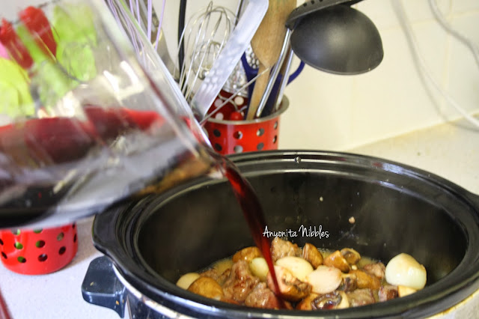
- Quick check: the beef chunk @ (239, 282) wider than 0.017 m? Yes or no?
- Yes.
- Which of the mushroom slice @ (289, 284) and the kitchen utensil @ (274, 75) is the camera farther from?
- The kitchen utensil.
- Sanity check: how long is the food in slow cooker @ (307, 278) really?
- 0.250 m.
